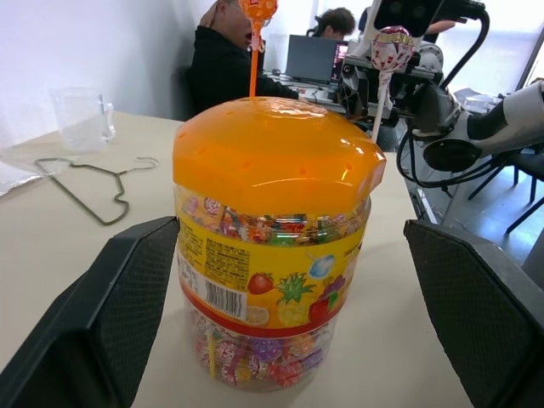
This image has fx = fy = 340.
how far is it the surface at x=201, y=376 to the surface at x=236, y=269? The surface at x=236, y=269 lies at a distance from the surface at x=201, y=376 of about 130 millimeters.
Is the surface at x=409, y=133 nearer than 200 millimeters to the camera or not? No.
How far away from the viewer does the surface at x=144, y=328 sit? The photo places the surface at x=144, y=328 at a depth of 73 millimeters.
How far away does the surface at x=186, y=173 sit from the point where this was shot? From the lens, the surface at x=186, y=173 is about 178 millimeters away.
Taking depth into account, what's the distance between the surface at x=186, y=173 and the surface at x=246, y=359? The straight-line distance between the surface at x=186, y=173 and the surface at x=246, y=359 is 138 millimeters.
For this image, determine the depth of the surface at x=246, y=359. Measured from the camera, the surface at x=246, y=359 is 231 millimeters away.
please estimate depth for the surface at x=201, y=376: The distance between the lens and the surface at x=201, y=376 is 262 millimeters.
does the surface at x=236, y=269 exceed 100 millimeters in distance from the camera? Yes.
